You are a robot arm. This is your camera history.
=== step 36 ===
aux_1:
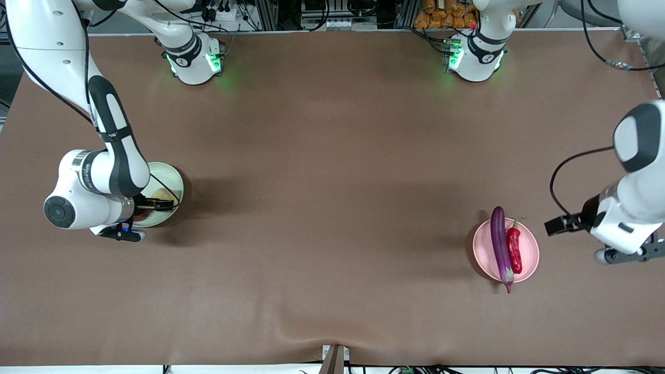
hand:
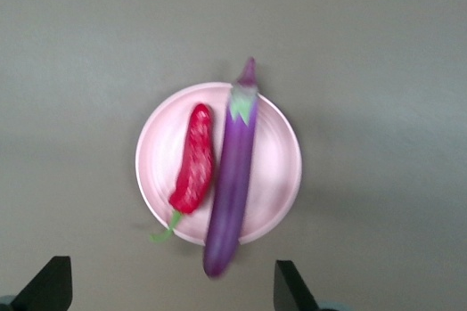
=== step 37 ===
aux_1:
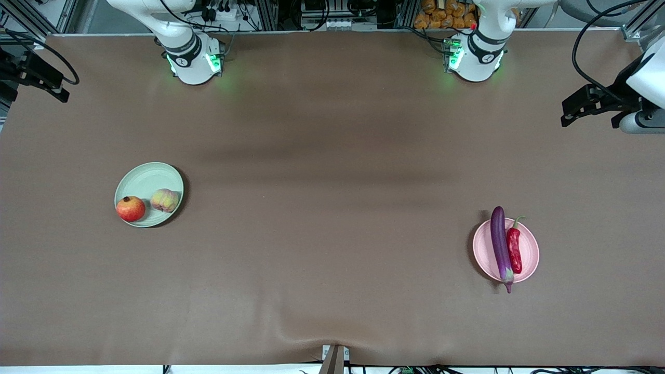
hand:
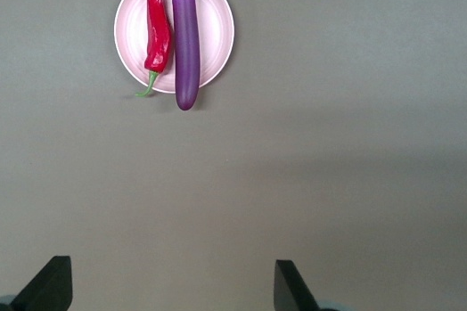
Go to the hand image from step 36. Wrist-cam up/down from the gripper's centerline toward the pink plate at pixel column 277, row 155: Up.
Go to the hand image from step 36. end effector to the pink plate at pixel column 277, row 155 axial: 10.3 inches.
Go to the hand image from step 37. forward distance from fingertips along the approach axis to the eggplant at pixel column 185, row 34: 15.4 inches.
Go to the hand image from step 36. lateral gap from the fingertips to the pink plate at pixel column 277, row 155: 4.3 inches to the right.
